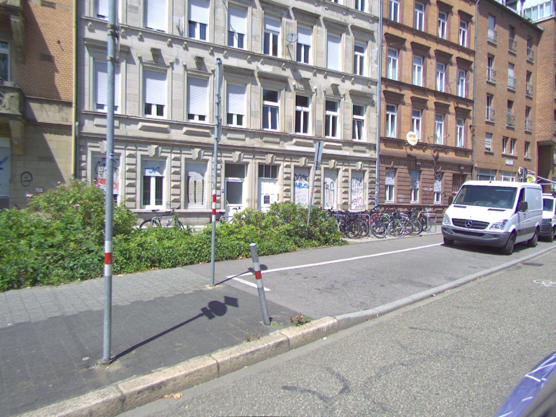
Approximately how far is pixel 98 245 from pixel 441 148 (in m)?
21.9

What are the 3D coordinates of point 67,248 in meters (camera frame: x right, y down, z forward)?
(-3.76, 0.68, 5.98)

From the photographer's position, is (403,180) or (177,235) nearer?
(177,235)

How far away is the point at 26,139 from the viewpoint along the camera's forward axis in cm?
1203

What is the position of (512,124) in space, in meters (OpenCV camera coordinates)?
(17.71, -6.16, 27.13)

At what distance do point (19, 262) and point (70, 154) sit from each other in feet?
29.1

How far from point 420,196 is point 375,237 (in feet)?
34.3

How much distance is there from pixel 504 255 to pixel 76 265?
11.2m

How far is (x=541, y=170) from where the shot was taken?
31.9 meters

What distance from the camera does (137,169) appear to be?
14.0 m

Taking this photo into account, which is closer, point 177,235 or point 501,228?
point 177,235

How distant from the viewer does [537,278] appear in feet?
25.3

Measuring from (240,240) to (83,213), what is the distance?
4086 millimetres

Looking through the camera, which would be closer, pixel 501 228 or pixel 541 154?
pixel 501 228

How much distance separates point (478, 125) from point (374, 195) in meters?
10.9

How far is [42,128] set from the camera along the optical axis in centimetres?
1225

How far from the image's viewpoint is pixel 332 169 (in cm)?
1884

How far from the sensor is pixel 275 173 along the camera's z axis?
56.9ft

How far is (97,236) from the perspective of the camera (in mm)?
7367

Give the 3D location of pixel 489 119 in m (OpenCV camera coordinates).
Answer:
(15.01, -6.14, 25.37)

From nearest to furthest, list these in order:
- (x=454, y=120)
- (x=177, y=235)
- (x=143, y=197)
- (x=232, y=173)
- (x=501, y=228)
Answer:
(x=177, y=235)
(x=501, y=228)
(x=143, y=197)
(x=232, y=173)
(x=454, y=120)

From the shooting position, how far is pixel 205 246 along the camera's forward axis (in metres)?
7.74

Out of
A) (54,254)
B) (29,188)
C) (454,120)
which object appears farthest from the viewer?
(454,120)
